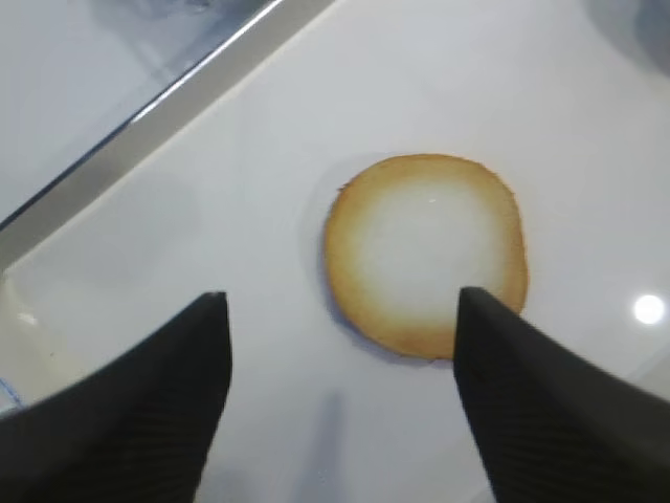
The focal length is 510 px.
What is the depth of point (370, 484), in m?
0.253
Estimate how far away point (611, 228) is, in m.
0.247
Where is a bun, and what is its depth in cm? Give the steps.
Position in the image: (423, 253)
Edge pixels: (418, 154), (431, 360)
Size in the image = sqrt((431 - 418)**2 + (360 - 154)**2) = 206 px
Real size ~ 9.4 cm
Depth = focal length * real size / size in the image = 510 * 9.4 / 206 = 23.3 cm
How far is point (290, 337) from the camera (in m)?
0.250
